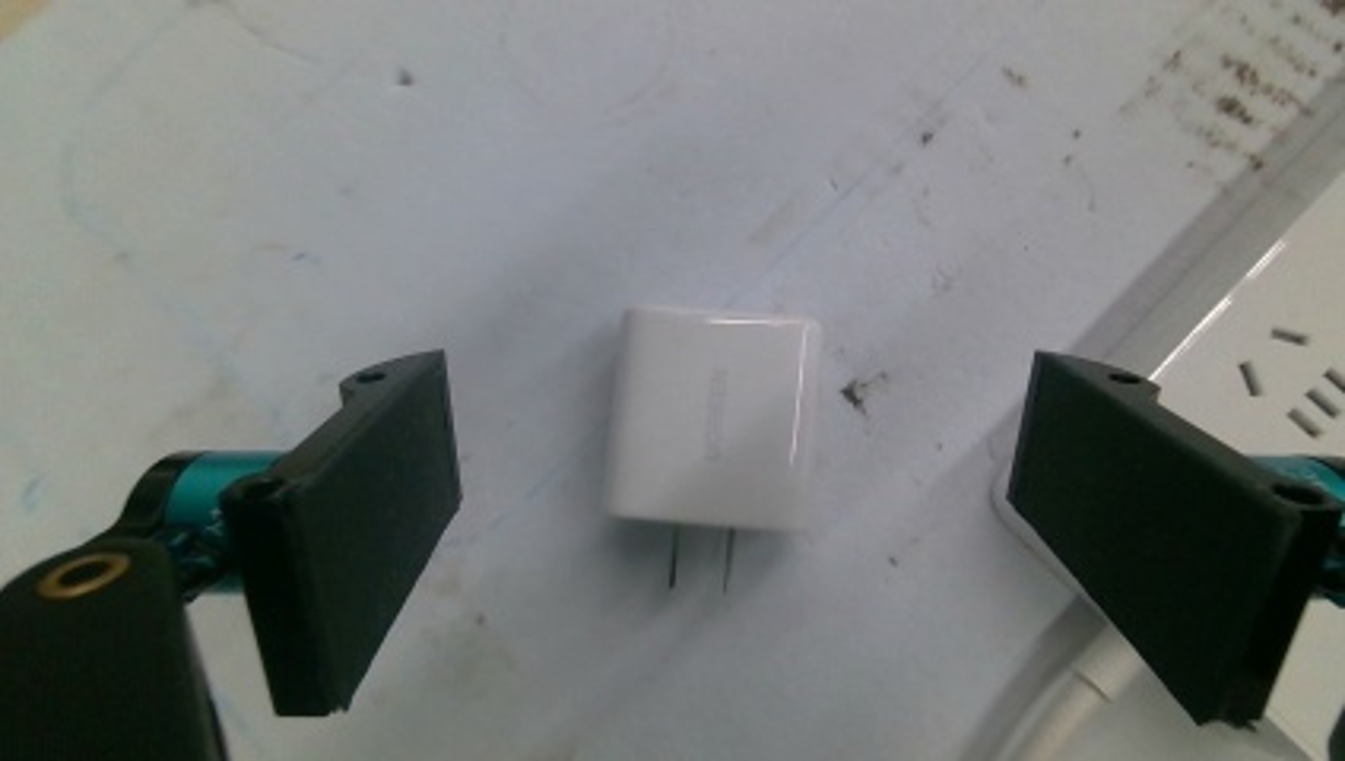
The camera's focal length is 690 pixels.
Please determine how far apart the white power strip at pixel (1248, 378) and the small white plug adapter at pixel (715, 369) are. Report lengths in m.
roughly 0.116 m
